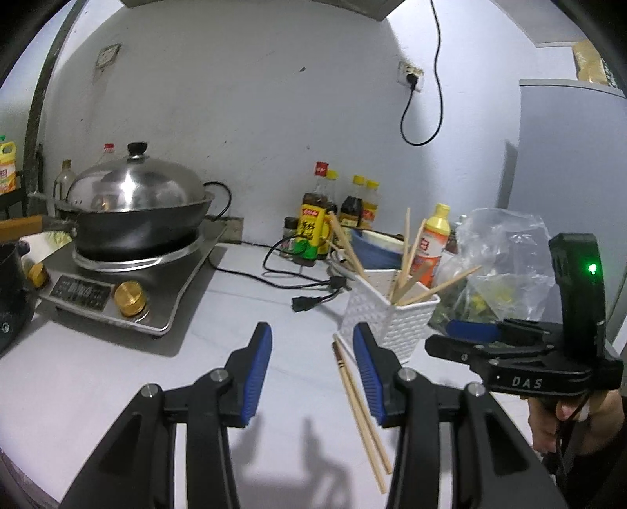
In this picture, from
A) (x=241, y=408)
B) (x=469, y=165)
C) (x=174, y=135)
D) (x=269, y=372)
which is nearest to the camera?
(x=241, y=408)

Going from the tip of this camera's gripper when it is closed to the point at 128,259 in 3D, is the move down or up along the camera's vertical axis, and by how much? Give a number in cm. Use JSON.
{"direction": "up", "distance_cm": 4.5}

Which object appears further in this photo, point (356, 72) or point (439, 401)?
point (356, 72)

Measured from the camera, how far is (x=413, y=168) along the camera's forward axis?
67.8cm

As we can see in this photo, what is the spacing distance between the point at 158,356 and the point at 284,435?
0.626 ft

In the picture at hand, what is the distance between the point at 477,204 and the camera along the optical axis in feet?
2.52

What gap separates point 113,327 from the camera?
26.8 centimetres

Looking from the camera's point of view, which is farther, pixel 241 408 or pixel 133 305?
pixel 133 305

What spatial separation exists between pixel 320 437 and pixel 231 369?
0.638ft

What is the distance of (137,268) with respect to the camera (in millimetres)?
286

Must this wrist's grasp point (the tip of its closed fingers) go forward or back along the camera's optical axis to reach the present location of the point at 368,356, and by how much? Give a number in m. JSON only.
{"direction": "back", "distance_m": 0.039}

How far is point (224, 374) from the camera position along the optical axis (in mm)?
76

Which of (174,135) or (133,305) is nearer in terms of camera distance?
(133,305)

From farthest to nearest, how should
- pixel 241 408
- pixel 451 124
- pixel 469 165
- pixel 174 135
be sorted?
pixel 469 165 > pixel 451 124 > pixel 174 135 > pixel 241 408

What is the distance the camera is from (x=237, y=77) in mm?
486

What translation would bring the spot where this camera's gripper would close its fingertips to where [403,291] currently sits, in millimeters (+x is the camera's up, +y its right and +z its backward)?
(8, 99, -113)

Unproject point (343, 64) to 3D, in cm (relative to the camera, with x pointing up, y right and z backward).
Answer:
(58.6, 9.6, -50.9)

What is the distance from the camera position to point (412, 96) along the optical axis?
572 millimetres

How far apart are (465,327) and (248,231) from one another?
61.1 centimetres

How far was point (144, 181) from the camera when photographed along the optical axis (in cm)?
29.0

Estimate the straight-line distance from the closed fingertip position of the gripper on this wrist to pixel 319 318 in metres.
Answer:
0.29

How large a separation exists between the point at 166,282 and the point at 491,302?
1.560 feet

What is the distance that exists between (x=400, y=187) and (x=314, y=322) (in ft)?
1.76

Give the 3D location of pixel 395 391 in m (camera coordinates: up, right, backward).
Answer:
(-0.043, 0.029, -0.071)

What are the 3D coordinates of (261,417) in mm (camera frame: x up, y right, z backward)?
(-164, -53, -221)

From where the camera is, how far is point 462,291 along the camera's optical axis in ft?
1.30

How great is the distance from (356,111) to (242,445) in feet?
2.52
